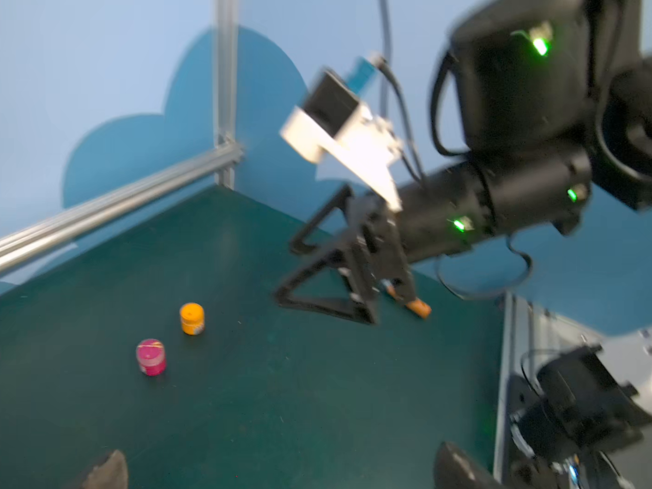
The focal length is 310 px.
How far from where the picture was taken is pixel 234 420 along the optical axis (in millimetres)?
354

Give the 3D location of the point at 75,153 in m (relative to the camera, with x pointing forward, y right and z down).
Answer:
(0.461, -0.408, -0.139)

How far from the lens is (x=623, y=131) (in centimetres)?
18.8

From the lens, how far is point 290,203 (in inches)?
30.55

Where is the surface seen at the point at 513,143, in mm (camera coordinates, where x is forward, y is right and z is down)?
(200, 102, -51)

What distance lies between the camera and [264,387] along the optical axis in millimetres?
397

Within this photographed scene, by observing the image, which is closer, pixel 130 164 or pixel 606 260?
pixel 130 164

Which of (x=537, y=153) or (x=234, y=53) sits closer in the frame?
(x=537, y=153)

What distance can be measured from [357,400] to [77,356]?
38.4cm

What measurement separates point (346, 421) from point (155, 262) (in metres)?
0.403

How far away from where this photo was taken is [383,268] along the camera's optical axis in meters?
0.207

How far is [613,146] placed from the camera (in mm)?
194

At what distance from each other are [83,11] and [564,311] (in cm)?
93.1

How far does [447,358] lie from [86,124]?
2.228 ft

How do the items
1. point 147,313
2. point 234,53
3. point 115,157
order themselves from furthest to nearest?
point 234,53 > point 115,157 > point 147,313

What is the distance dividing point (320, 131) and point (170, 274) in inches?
16.63

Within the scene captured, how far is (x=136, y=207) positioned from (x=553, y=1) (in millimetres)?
607

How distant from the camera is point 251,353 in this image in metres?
0.431

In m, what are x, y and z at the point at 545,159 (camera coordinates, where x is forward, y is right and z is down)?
(0.204, 0.121, -0.044)

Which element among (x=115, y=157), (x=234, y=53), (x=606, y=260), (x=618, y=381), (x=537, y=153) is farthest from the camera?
(x=234, y=53)

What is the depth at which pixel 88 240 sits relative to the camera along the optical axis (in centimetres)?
49.5

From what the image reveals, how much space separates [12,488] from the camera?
24.1 cm
